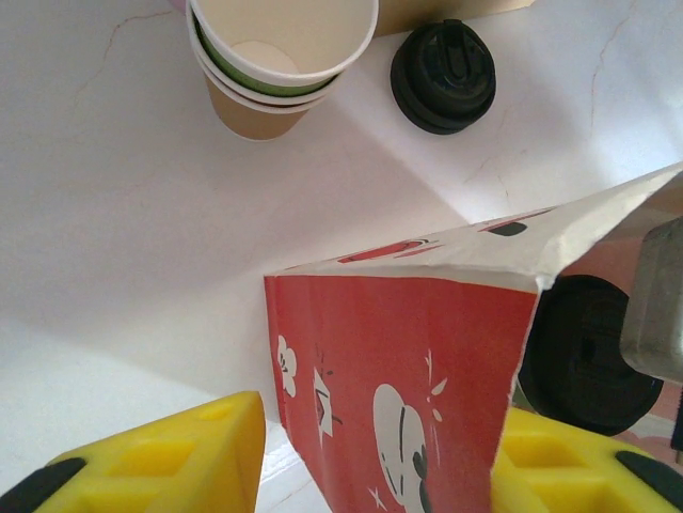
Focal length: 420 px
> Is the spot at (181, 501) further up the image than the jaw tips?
No.
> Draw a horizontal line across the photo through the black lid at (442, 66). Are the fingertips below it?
Yes.
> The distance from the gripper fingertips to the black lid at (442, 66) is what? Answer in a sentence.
The gap between the jaw tips and the black lid at (442, 66) is about 31 centimetres.
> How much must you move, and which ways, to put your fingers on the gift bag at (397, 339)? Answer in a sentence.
To land the fingertips on the gift bag at (397, 339), translate the gripper 1 centimetre right, 2 centimetres up and 0 centimetres back.
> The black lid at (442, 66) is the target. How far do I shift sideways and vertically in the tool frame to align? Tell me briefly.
Go 7 centimetres right and 6 centimetres up.
